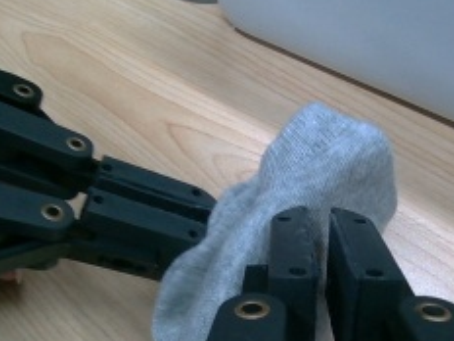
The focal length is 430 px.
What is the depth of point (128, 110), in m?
0.201
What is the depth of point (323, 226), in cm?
10.0
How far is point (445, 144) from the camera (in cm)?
17.4
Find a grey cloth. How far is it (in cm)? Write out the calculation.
Position in the image: (325, 169)
Edges: (160, 289), (387, 139)
Span in the image = √((387 - 160)² + (289 - 139)²) = 272 px
True span ≈ 6.5 cm
Depth = focal length × true span / span in the image = 430 × 6.5 / 272 = 10.3 cm
